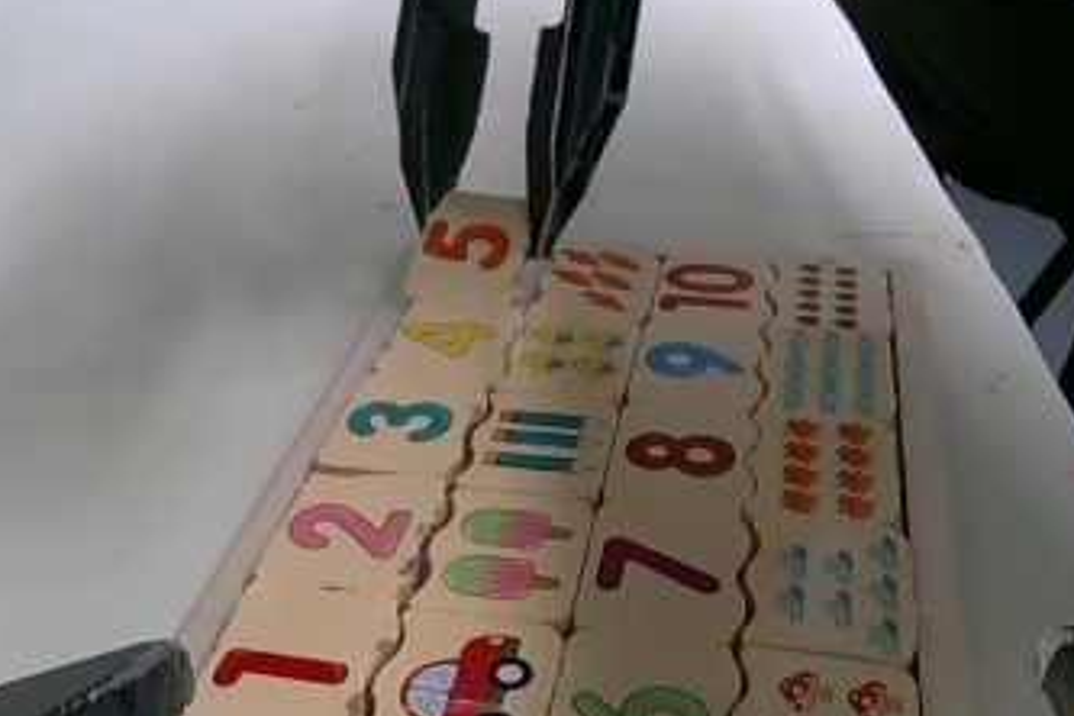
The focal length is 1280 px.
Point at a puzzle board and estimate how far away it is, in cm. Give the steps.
Position in the image: (588, 588)
Endpoints: (264, 497), (959, 601)
Size in the image = sqrt((959 - 264)**2 + (601 - 497)**2) = 703 px
Actual size ~ 12.9 cm
Distance from the camera = focal length * actual size / size in the image = 1280 * 12.9 / 703 = 23.5 cm
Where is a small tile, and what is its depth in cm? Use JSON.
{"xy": [295, 659], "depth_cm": 20.6}
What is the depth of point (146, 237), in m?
0.348
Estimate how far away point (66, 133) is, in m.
0.413
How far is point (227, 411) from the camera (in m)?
0.276
